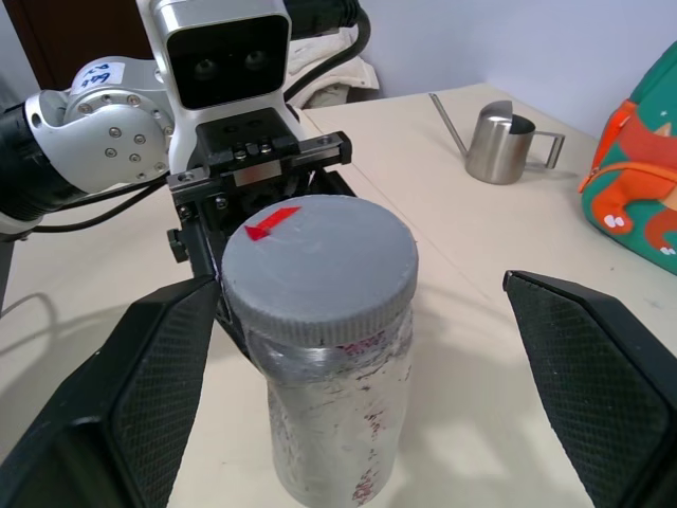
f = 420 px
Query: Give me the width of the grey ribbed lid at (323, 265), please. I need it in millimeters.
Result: 45 millimeters
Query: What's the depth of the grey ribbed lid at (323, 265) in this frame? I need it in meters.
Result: 0.10 meters
